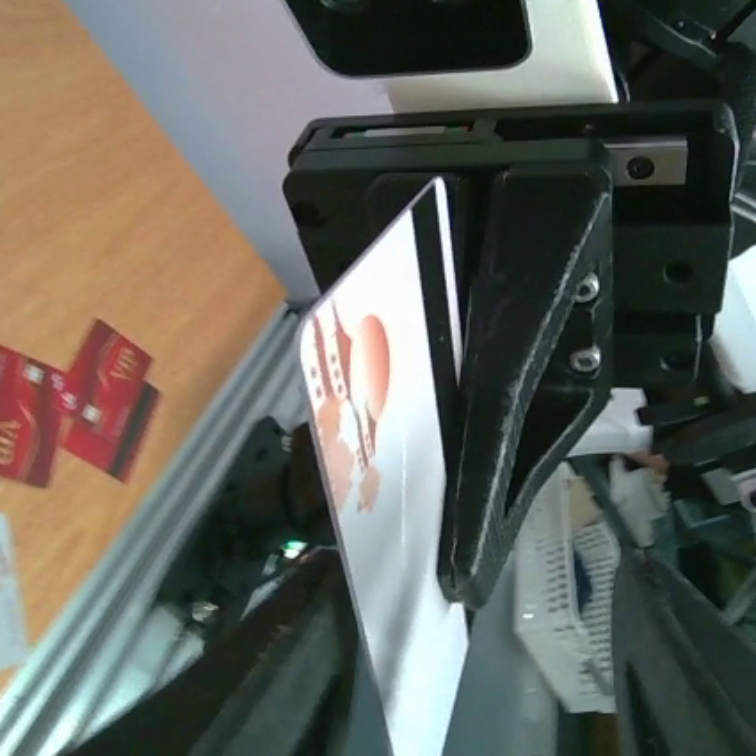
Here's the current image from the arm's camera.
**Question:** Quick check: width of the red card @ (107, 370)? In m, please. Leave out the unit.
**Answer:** 0.051

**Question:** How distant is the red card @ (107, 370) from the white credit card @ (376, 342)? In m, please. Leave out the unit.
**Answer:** 0.505

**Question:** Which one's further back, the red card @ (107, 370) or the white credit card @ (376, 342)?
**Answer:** red card

